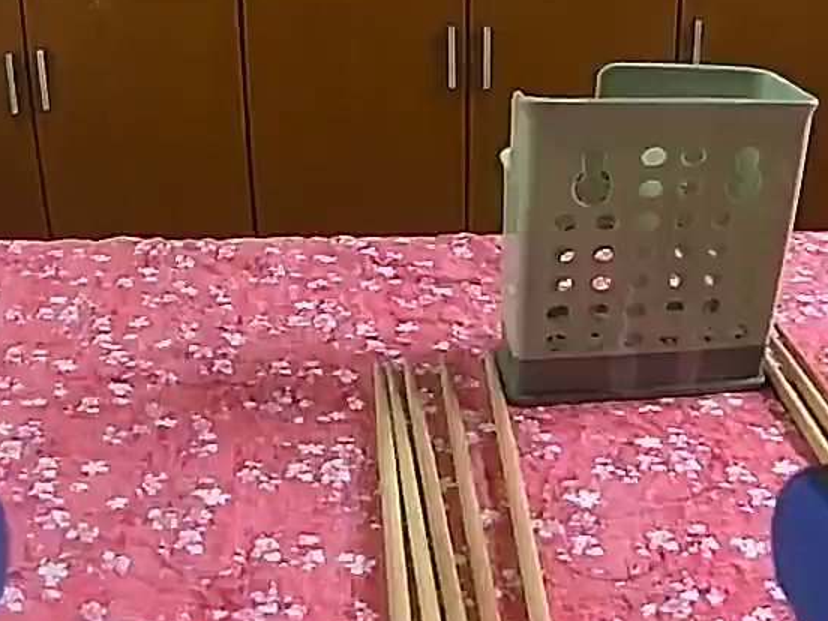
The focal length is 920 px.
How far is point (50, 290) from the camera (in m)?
0.54
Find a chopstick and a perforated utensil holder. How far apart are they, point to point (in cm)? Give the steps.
Chopstick: pixel (503, 422), depth ≈ 40.6 cm
Perforated utensil holder: pixel (653, 198), depth ≈ 39.0 cm
Gap across the image ≈ 11.8 cm
Depth gap = 40.6 - 39.0 = 1.6 cm
Straight-line distance = sqrt(gap across the image^2 + depth gap^2) = sqrt(11.8^2 + 1.6^2) = 11.9 cm
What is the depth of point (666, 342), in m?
0.42
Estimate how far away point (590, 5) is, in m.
1.57
